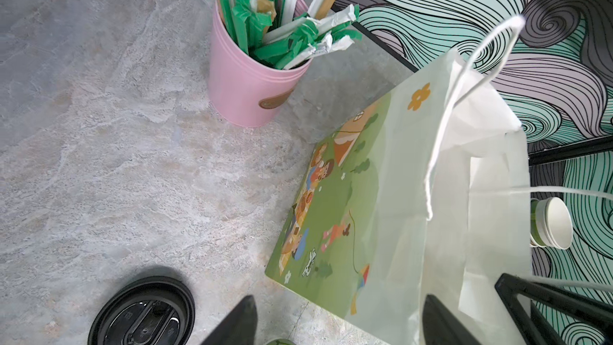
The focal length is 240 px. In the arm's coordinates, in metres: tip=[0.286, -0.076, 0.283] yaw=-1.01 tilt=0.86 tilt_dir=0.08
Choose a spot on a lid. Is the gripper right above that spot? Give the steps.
Lid: at (142, 326)
Spot straight below the gripper: (240, 259)
Offset right in the picture ≈ -0.093 m
Offset up in the picture ≈ -0.055 m
Picture right, in the arm's axes = (cos(yaw), sin(yaw)) = (cos(-1.01), sin(-1.01)) = (0.532, -0.847)
Picture up, in the arm's axes = (-sin(yaw), cos(yaw)) = (0.847, 0.532)
Move = offset right × picture right + offset up × picture up = -0.093 × (0.532, -0.847) + (-0.055) × (0.847, 0.532) = (-0.096, 0.050) m
Target = tip + move = (0.286, -0.076) + (-0.096, 0.050) = (0.190, -0.026) m
Length of the move = √((-0.096)² + 0.050²) = 0.108 m
Lined up (within 0.02 m)? 0.108 ≥ 0.02, so no
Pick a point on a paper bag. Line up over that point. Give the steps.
Paper bag: at (362, 255)
Spot straight below the gripper: (240, 259)
Offset right in the picture ≈ 0.052 m
Offset up in the picture ≈ 0.013 m
Picture right, in the arm's axes = (cos(yaw), sin(yaw)) = (cos(-1.01), sin(-1.01)) = (0.532, -0.847)
Picture up, in the arm's axes = (-sin(yaw), cos(yaw)) = (0.847, 0.532)
Move = offset right × picture right + offset up × picture up = 0.052 × (0.532, -0.847) + 0.013 × (0.847, 0.532) = (0.039, -0.037) m
Target = tip + move = (0.286, -0.076) + (0.039, -0.037) = (0.325, -0.113) m
Length of the move = √(0.039² + (-0.037)²) = 0.054 m
Lined up before the move (within 0.02 m)? 0.054 ≥ 0.02, so no
